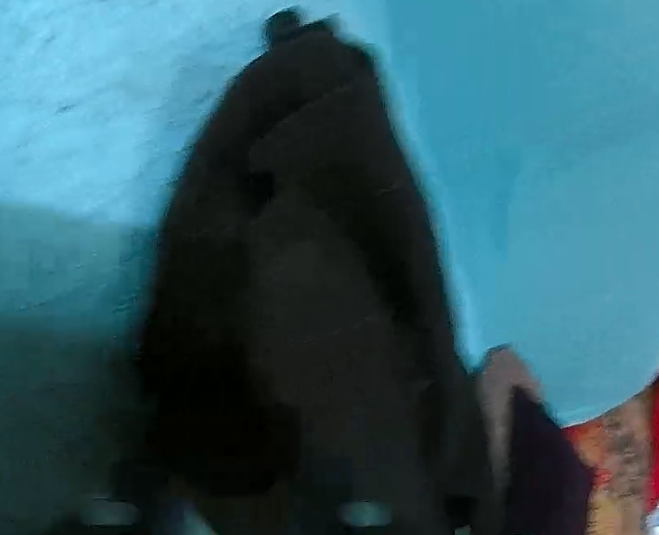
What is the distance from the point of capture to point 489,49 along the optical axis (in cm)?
51.6

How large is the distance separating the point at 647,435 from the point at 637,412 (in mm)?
67

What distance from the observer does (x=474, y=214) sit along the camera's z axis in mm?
680

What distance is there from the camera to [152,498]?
0.258 feet

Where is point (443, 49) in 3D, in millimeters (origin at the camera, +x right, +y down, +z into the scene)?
(135, -241, 518)

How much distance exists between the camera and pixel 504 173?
2.083 feet

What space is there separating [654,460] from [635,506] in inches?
5.16

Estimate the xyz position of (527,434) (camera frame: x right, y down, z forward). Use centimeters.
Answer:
(35.7, 28.4, 80.5)

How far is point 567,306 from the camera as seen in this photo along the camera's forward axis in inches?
32.22

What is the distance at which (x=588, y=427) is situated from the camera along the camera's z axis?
3.429 feet

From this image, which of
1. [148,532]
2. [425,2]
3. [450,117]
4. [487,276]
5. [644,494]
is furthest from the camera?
[644,494]

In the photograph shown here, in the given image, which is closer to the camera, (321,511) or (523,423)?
(321,511)

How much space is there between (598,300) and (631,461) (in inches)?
19.09

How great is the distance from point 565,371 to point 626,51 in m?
0.663

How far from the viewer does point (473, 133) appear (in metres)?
0.593

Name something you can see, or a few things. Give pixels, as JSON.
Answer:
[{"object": "pants", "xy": [303, 285]}]

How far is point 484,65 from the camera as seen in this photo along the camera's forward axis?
0.530 metres
